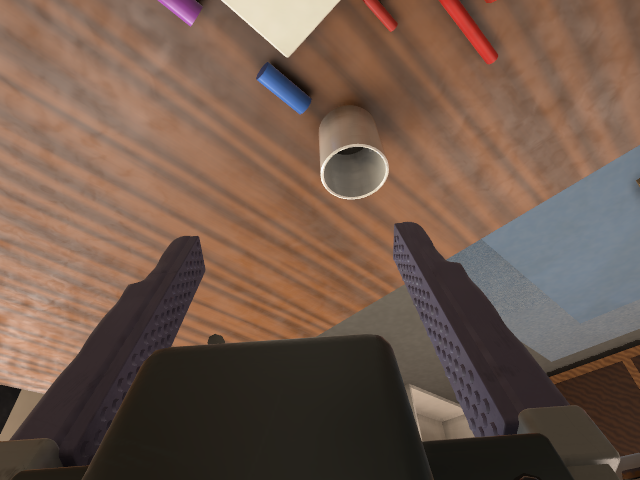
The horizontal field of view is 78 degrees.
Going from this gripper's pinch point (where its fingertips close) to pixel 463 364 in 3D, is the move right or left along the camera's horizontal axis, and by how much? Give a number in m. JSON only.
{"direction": "right", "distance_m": 0.044}

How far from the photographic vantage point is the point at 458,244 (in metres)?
0.757

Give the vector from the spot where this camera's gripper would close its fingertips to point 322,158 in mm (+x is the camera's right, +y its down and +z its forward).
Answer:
(12, -105, 324)

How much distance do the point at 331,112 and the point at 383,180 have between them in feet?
0.392

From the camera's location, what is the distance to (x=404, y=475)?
1.29 inches

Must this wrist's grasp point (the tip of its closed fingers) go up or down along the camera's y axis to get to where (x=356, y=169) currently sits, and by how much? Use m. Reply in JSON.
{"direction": "up", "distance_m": 0.103}

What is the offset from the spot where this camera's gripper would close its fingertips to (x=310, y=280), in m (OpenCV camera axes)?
(-0.010, 0.081, 0.648)

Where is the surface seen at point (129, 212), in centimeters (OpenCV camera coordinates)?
(-31.7, -4.6, 65.7)

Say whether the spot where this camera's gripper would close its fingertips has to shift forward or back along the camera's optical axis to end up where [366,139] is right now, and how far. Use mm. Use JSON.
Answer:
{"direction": "forward", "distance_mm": 307}

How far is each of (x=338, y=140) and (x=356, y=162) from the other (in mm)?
97

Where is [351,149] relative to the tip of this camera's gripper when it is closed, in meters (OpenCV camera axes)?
(0.056, -0.136, 0.413)

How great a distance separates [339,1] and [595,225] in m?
1.827

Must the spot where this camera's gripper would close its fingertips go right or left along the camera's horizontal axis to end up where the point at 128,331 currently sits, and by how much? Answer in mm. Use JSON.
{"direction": "left", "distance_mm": 42}

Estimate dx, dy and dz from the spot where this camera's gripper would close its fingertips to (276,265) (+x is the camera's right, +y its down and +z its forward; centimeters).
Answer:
(-7.6, 4.7, 60.7)

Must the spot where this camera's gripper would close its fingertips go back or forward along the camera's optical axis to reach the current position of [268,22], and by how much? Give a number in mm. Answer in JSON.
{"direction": "forward", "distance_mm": 275}

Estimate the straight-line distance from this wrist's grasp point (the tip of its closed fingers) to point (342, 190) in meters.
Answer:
0.371

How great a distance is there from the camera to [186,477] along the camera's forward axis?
0.110ft

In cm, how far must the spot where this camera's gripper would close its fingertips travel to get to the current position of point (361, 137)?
33.8

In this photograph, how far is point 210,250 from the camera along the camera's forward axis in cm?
73.4

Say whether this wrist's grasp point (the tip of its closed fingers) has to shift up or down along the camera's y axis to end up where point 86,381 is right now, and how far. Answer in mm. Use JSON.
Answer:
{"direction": "down", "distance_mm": 29}
